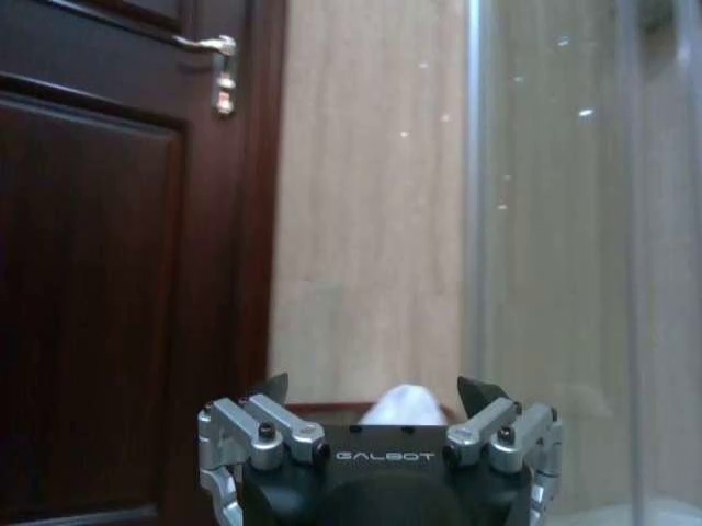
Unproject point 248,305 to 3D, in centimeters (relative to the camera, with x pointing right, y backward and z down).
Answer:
(-21.5, -71.2, 5.7)

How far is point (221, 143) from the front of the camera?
82.2 cm

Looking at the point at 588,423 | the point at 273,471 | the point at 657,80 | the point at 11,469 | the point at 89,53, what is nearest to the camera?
the point at 273,471

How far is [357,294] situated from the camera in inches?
32.35

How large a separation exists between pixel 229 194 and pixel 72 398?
1.415 feet

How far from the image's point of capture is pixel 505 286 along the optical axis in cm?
96.6

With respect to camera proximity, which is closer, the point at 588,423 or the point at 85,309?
the point at 85,309

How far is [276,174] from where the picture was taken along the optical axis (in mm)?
751

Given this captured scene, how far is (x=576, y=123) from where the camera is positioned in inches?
46.94

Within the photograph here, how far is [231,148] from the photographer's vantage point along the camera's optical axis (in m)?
0.829

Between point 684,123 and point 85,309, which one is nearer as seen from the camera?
point 85,309

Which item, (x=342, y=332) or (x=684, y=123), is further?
(x=684, y=123)

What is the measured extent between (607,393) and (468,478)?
1.345m

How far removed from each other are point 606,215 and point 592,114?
0.881 feet

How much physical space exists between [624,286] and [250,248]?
1288 mm

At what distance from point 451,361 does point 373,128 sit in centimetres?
47.9

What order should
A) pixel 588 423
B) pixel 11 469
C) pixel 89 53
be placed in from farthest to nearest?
pixel 588 423 > pixel 89 53 > pixel 11 469

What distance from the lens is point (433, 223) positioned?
923mm

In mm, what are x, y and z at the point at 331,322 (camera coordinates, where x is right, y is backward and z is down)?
(-54, -793, 93)

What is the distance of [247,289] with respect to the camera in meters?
0.715

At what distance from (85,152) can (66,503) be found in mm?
514

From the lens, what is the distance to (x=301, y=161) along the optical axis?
0.794 meters

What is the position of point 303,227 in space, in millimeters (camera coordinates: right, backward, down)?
(-116, -785, -66)
